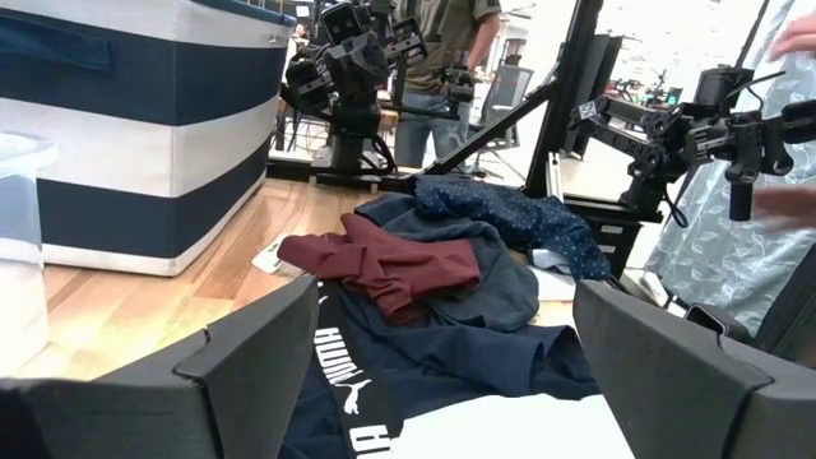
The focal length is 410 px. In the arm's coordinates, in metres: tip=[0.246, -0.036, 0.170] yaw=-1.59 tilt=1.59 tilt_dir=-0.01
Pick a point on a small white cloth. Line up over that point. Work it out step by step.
Small white cloth: at (454, 426)
Where the gripper would land: below the image
Error right in the image ≈ 0.042 m
Error up in the image ≈ 0.115 m
Image right, in the arm's axes = (cos(yaw), sin(yaw)) = (cos(-1.59), sin(-1.59)) = (-0.019, -1.000)
Image up, in the arm's axes = (-sin(yaw), cos(yaw)) = (1.000, -0.019)
Move = error right × image right + error up × image up = 0.042 × (-0.019, -1.000) + 0.115 × (1.000, -0.019) = (0.114, -0.044) m
New position = tip + move = (0.246, -0.036) + (0.114, -0.044) = (0.360, -0.080) m
Length of the move = √(0.114² + (-0.044)²) = 0.122 m
Lined up already (within 0.02 m)? 0.122 ≥ 0.02, so no
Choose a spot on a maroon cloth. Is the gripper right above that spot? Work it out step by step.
Maroon cloth: at (400, 268)
Where the gripper would land: below the image
Error right in the image ≈ -0.003 m
Error up in the image ≈ 0.308 m
Image right, in the arm's axes = (cos(yaw), sin(yaw)) = (cos(-1.59), sin(-1.59)) = (-0.019, -1.000)
Image up, in the arm's axes = (-sin(yaw), cos(yaw)) = (1.000, -0.019)
Move = error right × image right + error up × image up = -0.003 × (-0.019, -1.000) + 0.308 × (1.000, -0.019) = (0.308, -0.003) m
New position = tip + move = (0.246, -0.036) + (0.308, -0.003) = (0.554, -0.039) m
Length of the move = √(0.308² + (-0.003)²) = 0.308 m
Lined up (within 0.02 m)? 0.308 ≥ 0.02, so no
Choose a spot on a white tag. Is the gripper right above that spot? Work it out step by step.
White tag: at (268, 262)
Where the gripper would land: below the image
Error right in the image ≈ -0.161 m
Error up in the image ≈ 0.363 m
Image right, in the arm's axes = (cos(yaw), sin(yaw)) = (cos(-1.59), sin(-1.59)) = (-0.019, -1.000)
Image up, in the arm's axes = (-sin(yaw), cos(yaw)) = (1.000, -0.019)
Move = error right × image right + error up × image up = -0.161 × (-0.019, -1.000) + 0.363 × (1.000, -0.019) = (0.366, 0.154) m
New position = tip + move = (0.246, -0.036) + (0.366, 0.154) = (0.612, 0.118) m
Length of the move = √(0.366² + 0.154²) = 0.397 m
Lined up (within 0.02 m)? 0.397 ≥ 0.02, so no
